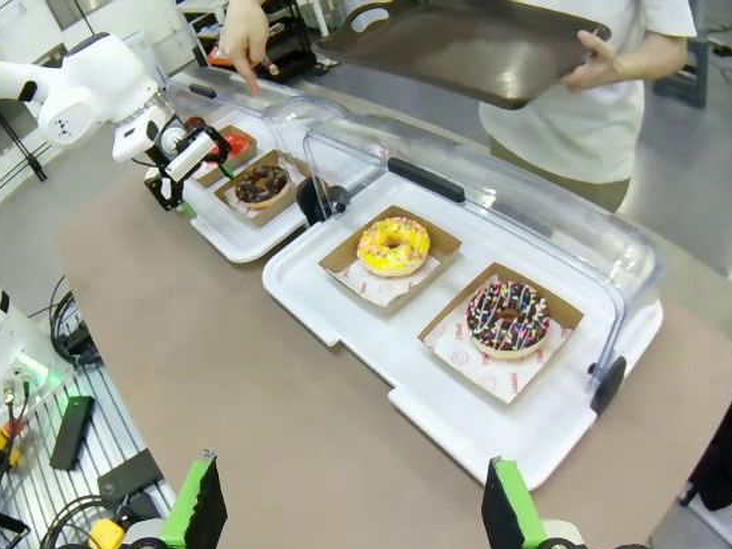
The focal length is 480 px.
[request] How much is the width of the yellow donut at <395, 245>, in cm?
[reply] 9.0
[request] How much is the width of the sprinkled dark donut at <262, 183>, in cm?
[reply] 9.3
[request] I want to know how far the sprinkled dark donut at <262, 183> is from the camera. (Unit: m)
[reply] 0.788
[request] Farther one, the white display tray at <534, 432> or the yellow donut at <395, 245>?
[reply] yellow donut
